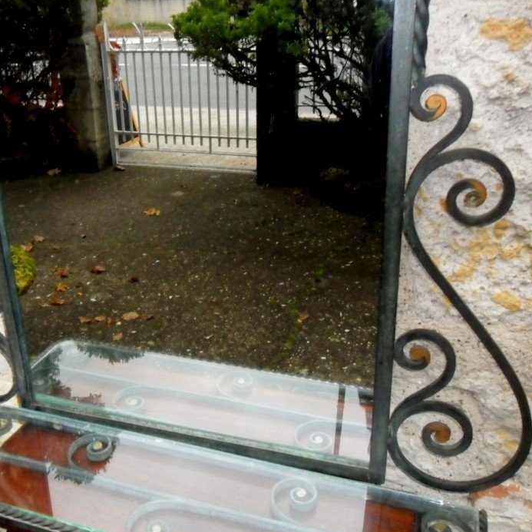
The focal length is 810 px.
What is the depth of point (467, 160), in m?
1.03
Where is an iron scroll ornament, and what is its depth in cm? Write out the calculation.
Position in the image: (417, 351)
Opposite edges: (445, 75), (455, 490)
Apparent size = √((455 - 445)² + (490 - 75)²) = 415 px
Actual size ≈ 54.0 cm
Depth = focal length · actual size / apparent size = 810 · 54.0 / 415 = 105.4 cm
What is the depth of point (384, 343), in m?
1.08
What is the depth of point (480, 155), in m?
1.02
